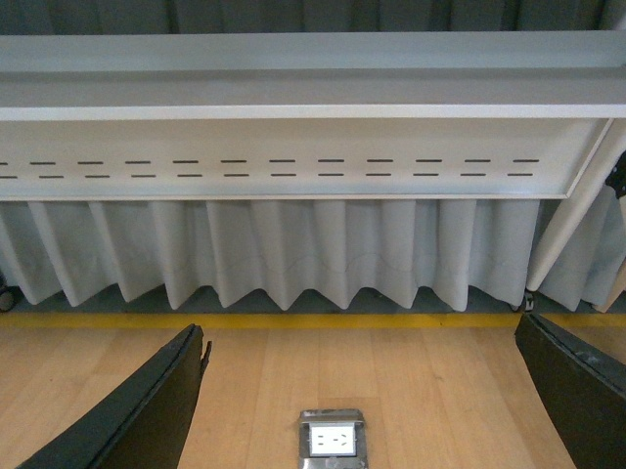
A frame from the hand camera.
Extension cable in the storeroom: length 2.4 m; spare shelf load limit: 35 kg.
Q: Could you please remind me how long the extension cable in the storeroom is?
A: 2.4 m
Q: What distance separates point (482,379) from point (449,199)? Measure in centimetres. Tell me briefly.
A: Looks like 36.2 cm.
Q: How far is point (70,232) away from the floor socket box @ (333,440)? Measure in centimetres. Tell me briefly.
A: Somewhere around 68.7 cm.
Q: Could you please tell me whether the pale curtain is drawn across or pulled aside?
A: The curtain is drawn across, hanging in loose folds.
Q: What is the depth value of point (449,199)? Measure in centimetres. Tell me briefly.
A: About 75.2 cm from the camera.
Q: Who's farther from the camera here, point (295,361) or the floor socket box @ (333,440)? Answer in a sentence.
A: Point (295,361) is farther.
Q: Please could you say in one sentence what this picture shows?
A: It shows a view between two dark gripper fingers of a wooden floor, with a pale curtain and a white slotted panel behind.
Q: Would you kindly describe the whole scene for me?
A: A light wood-look floor leads to a yellow strip, with a pale pleated curtain hanging beyond it under a wide white panel with rows of dark slots. A small metal-framed fitting with a white face is on the floor near the bottom centre. Dark gripper fingers reach in from the lower left and right.
